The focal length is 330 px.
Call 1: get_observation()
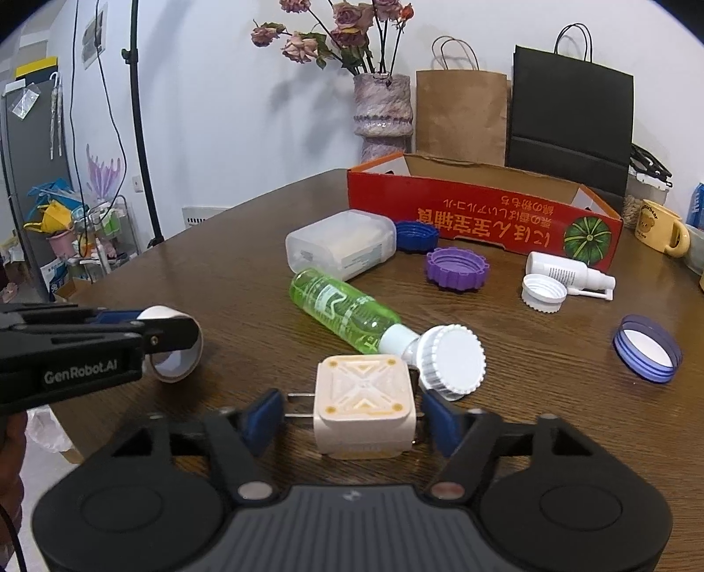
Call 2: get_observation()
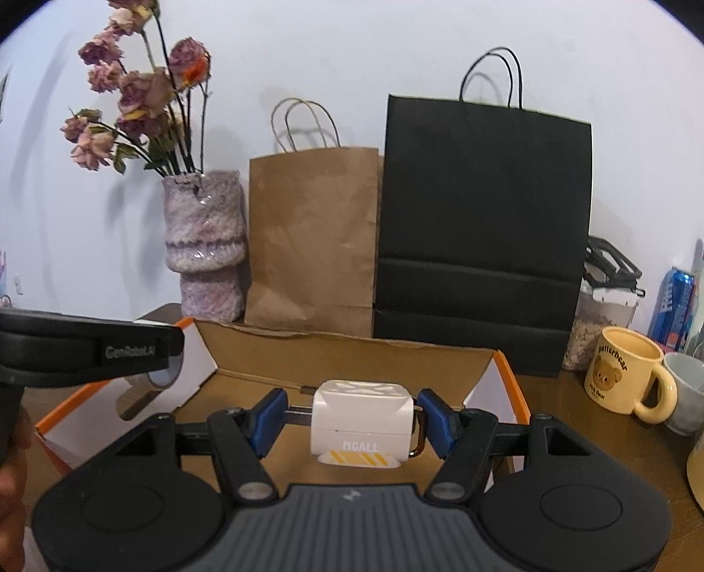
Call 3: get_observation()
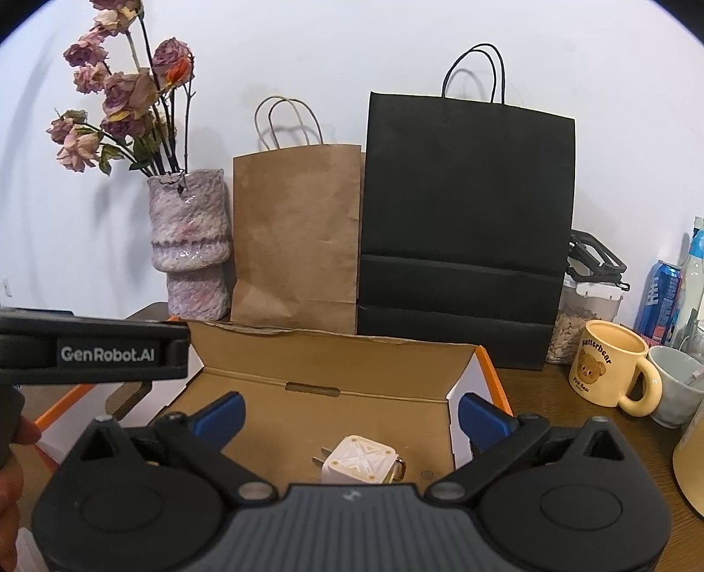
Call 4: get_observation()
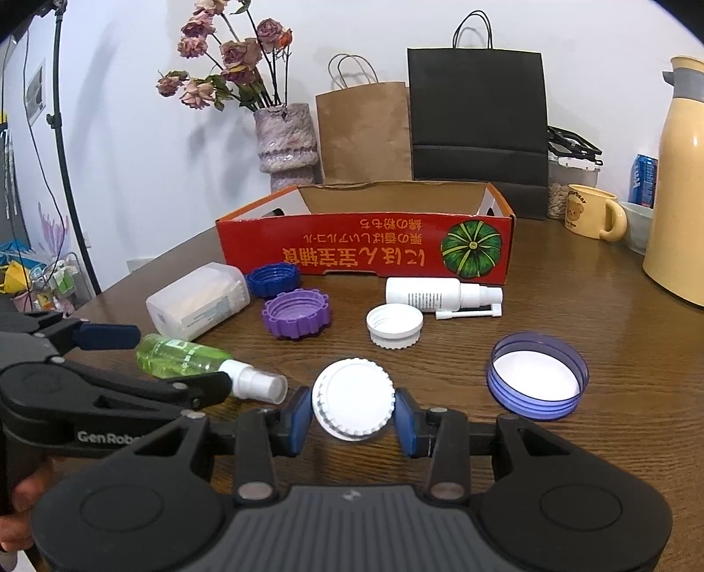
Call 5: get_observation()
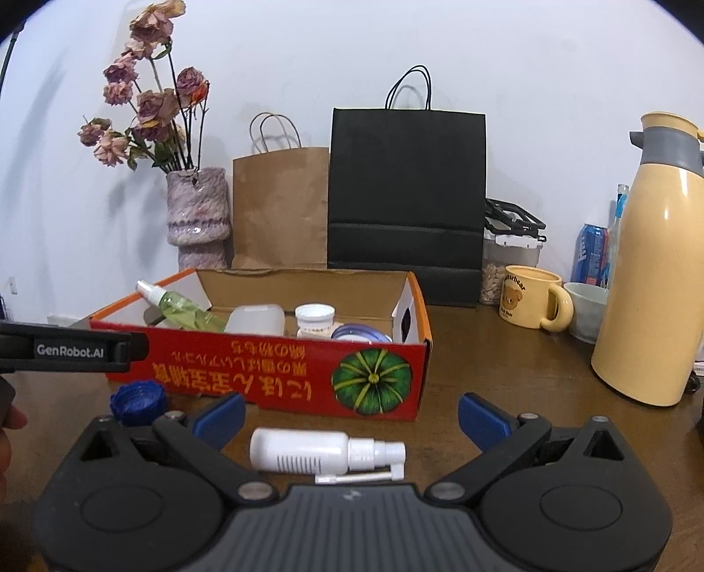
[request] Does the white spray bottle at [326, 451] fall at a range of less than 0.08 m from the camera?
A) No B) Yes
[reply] A
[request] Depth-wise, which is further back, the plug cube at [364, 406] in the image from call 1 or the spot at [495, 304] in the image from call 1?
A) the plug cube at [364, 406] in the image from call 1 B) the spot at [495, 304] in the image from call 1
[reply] B
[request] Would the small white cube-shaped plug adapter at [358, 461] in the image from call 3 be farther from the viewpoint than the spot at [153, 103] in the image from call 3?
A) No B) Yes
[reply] A
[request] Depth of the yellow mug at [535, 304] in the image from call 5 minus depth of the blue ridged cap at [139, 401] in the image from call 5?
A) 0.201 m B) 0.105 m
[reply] A
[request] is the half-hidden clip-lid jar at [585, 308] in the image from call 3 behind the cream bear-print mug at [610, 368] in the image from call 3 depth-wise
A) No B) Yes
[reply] B
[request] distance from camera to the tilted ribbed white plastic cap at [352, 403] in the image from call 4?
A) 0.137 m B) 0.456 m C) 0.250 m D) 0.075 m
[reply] A
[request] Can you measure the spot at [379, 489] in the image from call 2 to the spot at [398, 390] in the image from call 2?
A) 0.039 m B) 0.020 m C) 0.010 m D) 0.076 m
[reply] D
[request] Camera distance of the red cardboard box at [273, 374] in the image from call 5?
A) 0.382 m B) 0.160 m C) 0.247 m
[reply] C
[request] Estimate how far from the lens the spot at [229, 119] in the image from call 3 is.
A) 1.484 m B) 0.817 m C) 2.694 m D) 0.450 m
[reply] D
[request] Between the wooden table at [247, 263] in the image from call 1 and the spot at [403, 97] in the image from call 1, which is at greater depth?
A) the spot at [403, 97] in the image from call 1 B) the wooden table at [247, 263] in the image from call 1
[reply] A
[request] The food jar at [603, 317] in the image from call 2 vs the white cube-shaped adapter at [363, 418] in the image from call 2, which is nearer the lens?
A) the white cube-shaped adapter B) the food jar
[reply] A
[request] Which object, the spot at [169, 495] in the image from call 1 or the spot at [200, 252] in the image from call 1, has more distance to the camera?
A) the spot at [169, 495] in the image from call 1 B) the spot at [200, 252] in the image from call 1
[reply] B
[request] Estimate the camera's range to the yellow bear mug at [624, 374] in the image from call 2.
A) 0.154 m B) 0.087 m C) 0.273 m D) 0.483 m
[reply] C
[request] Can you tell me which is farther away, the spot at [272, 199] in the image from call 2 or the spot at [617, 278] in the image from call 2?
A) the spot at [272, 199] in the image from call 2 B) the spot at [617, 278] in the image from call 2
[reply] A
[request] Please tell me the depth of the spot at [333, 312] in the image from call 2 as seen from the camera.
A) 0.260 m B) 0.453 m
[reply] B
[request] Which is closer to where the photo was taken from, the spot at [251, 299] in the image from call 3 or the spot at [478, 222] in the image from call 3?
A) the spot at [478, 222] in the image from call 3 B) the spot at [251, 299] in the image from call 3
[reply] A
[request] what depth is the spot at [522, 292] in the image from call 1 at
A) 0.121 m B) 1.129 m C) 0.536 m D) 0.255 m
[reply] D
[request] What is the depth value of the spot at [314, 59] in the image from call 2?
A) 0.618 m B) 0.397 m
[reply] B
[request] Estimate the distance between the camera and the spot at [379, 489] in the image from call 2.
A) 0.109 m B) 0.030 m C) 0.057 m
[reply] C
